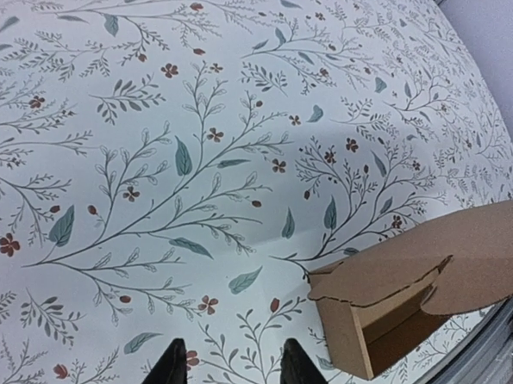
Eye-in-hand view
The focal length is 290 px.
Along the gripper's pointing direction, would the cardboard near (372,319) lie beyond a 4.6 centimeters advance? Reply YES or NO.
YES.
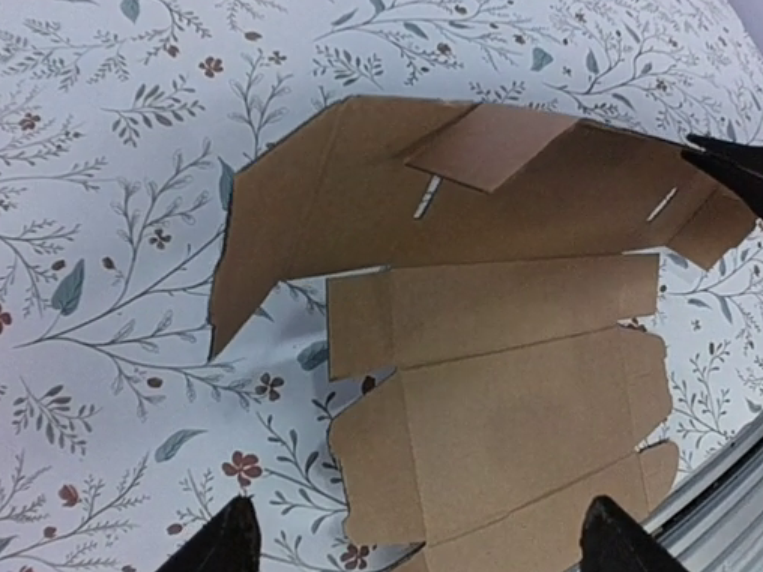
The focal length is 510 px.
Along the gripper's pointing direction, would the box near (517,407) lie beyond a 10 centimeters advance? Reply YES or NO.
YES.
